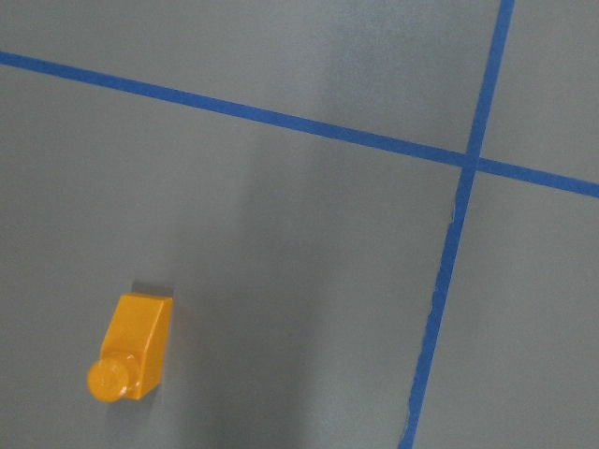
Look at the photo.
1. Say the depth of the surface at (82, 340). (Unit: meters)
about 0.32 m
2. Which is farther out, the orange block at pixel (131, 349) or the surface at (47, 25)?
the surface at (47, 25)
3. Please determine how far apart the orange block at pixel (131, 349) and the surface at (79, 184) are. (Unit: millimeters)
about 134 mm
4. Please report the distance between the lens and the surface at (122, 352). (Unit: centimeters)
about 28 cm
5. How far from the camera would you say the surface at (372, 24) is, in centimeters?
about 33 cm
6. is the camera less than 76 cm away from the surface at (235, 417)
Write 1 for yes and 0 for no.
1
